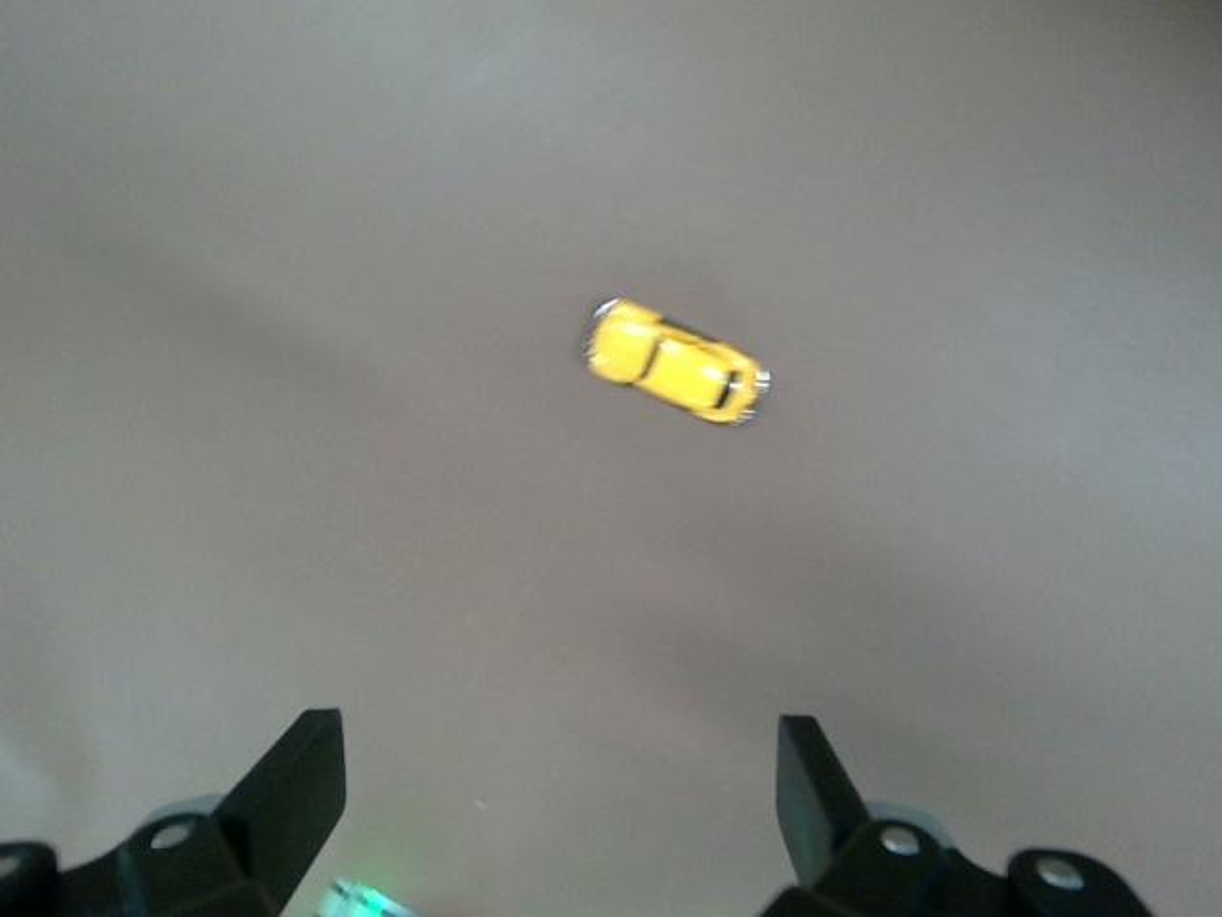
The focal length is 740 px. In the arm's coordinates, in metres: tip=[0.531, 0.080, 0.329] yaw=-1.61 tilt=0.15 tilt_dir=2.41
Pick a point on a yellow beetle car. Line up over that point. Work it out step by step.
Yellow beetle car: at (638, 348)
Going straight down, the gripper lands at: (642, 436)
Gap right in the picture ≈ 0.000 m
Gap up in the picture ≈ 0.059 m
Picture right, in the arm's axes = (cos(yaw), sin(yaw)) = (cos(-1.61), sin(-1.61)) = (-0.039, -0.999)
Picture up, in the arm's axes = (-sin(yaw), cos(yaw)) = (0.999, -0.039)
Move = gap right * picture right + gap up * picture up = 0.000 * (-0.039, -0.999) + 0.059 * (0.999, -0.039) = (0.059, -0.002) m
New position = tip + move = (0.531, 0.080) + (0.059, -0.002) = (0.590, 0.078) m
Distance to move = sqrt(0.059^2 + (-0.002)^2) = 0.059 m
Lined up before moving (within 0.02 m)? 0.059 >= 0.02, so no
